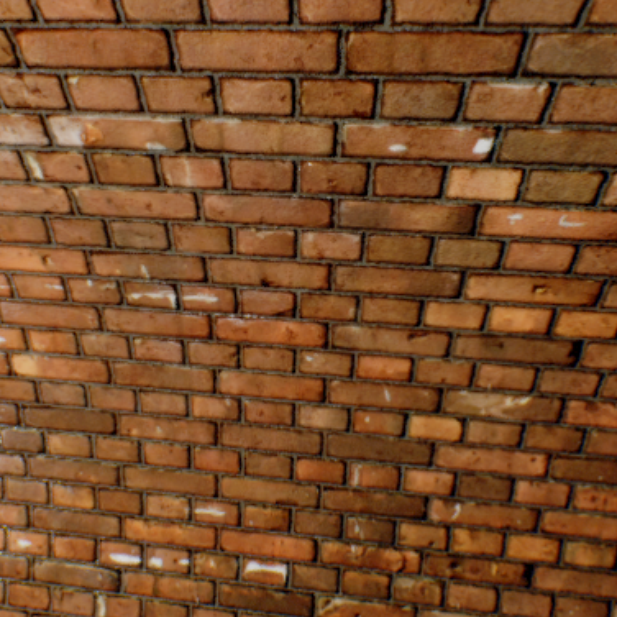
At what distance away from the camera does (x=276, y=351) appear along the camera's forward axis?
146cm

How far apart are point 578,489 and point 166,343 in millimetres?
1222

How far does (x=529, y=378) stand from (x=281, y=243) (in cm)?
74

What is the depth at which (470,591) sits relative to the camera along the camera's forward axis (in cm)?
174

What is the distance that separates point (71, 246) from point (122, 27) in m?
0.61

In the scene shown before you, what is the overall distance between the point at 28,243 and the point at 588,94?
130 cm

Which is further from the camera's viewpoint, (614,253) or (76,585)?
(76,585)

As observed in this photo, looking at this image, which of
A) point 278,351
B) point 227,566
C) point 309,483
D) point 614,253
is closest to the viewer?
point 614,253

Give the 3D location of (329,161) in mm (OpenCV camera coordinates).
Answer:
(42, -314, 1078)

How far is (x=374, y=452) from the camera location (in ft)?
5.26

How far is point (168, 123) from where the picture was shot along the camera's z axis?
1032 mm

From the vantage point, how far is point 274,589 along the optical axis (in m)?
1.78

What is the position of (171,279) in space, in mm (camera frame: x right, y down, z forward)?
(-357, -81, 1342)

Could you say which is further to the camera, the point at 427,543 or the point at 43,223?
the point at 427,543

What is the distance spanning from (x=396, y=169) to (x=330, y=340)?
518 mm

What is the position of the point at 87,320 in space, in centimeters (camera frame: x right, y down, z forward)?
(-62, 3, 145)

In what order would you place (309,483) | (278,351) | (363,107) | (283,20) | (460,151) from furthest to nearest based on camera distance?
1. (309,483)
2. (278,351)
3. (460,151)
4. (363,107)
5. (283,20)

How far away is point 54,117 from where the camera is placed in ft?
3.40

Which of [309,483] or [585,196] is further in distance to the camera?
[309,483]

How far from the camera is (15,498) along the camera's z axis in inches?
69.4

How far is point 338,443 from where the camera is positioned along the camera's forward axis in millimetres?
1600

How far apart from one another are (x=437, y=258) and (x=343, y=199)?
270 millimetres

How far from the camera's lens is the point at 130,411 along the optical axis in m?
1.61
